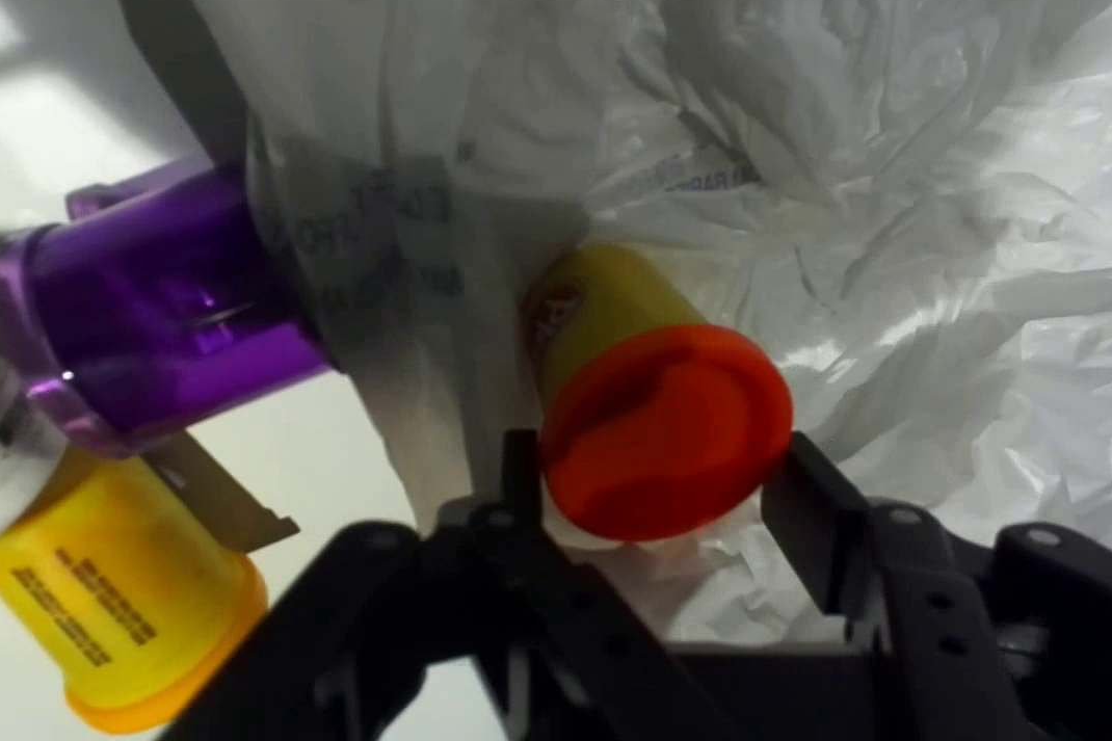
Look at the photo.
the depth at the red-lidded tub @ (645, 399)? 14.3 centimeters from the camera.
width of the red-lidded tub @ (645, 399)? It measures about 5.9 centimeters.
